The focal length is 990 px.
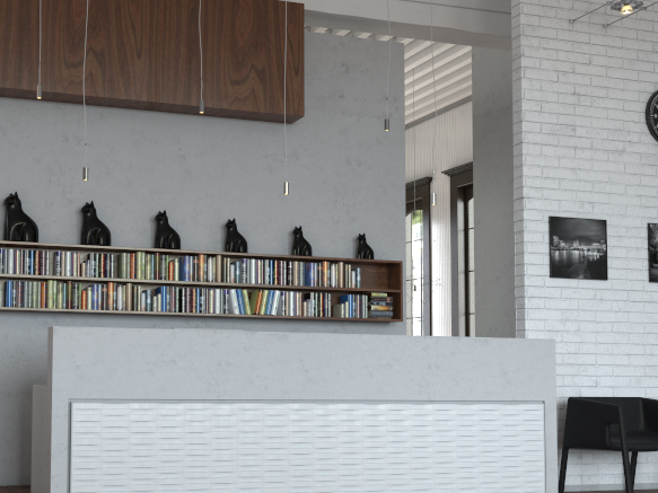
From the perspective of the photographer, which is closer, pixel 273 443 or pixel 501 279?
pixel 273 443

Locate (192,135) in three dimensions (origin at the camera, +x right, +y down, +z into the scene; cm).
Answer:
(-109, -89, 793)

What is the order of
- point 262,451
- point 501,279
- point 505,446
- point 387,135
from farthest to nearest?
point 501,279, point 387,135, point 505,446, point 262,451

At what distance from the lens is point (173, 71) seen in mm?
7641

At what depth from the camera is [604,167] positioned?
8230 millimetres

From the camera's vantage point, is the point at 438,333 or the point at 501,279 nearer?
the point at 501,279

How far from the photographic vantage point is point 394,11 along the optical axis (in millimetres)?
8747

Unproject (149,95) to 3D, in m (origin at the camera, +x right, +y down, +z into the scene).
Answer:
(-1.37, -1.16, 7.54)

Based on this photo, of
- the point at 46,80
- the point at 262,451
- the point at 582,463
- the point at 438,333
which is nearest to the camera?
the point at 262,451

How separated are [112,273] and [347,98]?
2.58 metres

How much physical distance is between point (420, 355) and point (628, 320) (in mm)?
2365

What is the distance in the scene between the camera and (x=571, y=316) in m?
7.96

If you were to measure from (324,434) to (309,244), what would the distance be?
7.48 feet

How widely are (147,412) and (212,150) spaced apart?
2.84 m

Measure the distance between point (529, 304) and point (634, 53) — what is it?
2309 mm

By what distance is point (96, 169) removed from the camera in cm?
757

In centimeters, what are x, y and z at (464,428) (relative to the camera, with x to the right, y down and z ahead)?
(87, 121, 666)

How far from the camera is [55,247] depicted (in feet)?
23.8

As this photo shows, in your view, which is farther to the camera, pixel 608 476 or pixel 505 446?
pixel 608 476

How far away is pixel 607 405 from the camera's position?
7.22m

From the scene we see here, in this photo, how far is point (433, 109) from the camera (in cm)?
1443

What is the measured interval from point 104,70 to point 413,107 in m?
7.50

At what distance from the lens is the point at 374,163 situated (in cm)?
859
